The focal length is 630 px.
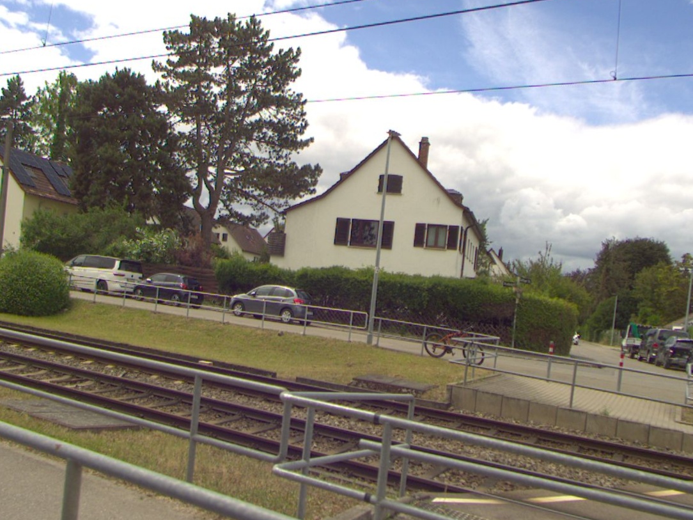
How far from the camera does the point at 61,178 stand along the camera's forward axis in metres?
55.2

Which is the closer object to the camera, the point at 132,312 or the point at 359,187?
the point at 132,312

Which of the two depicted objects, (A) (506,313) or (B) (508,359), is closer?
(B) (508,359)

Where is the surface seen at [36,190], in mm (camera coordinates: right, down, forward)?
(-24855, -5305, 49735)

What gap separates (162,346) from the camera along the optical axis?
57.3ft

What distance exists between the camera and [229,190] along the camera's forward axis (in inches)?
2294

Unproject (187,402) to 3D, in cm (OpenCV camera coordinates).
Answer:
(-260, 224, 1005)

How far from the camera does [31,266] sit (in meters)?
22.8

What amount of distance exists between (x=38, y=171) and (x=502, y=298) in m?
43.3

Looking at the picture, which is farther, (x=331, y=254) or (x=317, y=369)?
(x=331, y=254)

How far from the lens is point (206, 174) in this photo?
49611mm

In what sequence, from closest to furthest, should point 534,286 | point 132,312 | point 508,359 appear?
point 508,359 → point 132,312 → point 534,286

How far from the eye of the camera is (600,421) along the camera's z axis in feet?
36.9

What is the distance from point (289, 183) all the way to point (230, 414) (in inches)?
1535

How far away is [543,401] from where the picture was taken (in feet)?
40.2

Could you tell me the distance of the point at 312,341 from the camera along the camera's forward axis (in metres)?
18.9

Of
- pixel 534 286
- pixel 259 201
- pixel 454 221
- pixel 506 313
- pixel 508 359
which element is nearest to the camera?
pixel 508 359

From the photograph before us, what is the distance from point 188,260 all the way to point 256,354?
1599cm

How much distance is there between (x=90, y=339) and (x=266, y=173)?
3133cm

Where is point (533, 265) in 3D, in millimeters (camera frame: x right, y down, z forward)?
(9251, 288, 32065)

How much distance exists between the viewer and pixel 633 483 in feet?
27.0

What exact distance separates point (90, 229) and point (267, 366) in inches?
967

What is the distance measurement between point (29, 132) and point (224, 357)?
7405 cm
